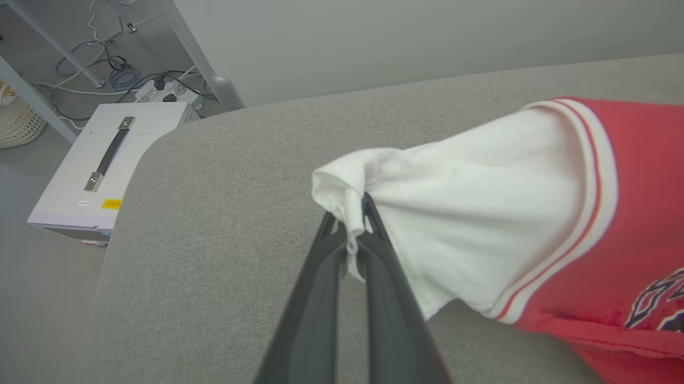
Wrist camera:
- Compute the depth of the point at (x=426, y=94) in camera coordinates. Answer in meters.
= 0.340
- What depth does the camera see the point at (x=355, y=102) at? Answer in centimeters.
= 34.2
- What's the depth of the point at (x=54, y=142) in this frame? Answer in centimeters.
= 82.9
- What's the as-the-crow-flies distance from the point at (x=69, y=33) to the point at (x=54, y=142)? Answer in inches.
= 30.1
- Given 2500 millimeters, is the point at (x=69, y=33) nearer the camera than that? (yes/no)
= yes
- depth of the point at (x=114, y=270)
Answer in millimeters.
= 263
